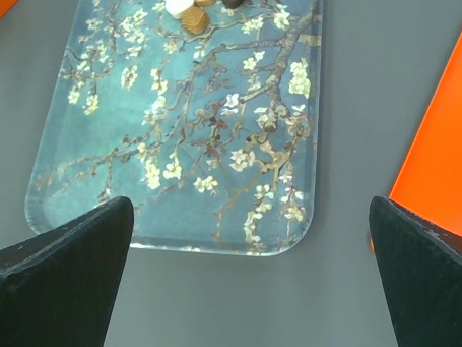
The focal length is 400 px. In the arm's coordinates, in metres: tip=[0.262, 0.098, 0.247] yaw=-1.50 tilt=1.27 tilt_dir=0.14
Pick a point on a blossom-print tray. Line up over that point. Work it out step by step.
Blossom-print tray: at (191, 126)
Going straight down, the gripper lands at: (307, 270)
Offset right in the image ≈ -0.117 m
Offset up in the image ≈ 0.150 m
Image right, in the arm's axes = (cos(yaw), sin(yaw)) = (cos(-1.50), sin(-1.50)) = (0.071, -0.997)
Image up, in the arm's axes = (-sin(yaw), cos(yaw)) = (0.997, 0.071)
Move = offset right * image right + offset up * image up = -0.117 * (0.071, -0.997) + 0.150 * (0.997, 0.071) = (0.141, 0.127) m
Goal = tip + move = (0.262, 0.098) + (0.141, 0.127) = (0.403, 0.225) m
Length of the move = sqrt(0.141^2 + 0.127^2) = 0.190 m
Lined up already (within 0.02 m)? 0.190 >= 0.02, so no
